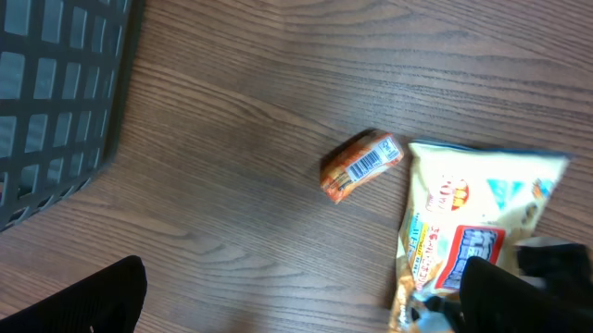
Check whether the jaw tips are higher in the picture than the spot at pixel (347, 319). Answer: Yes.
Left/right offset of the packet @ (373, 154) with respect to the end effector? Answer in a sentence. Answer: To line the gripper up with the packet @ (373, 154), it needs to move 63 millimetres right.
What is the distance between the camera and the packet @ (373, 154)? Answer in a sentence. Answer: The packet @ (373, 154) is at a depth of 249 millimetres.
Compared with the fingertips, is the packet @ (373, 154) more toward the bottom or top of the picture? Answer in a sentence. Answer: The packet @ (373, 154) is closer to the top edge than the fingertips.
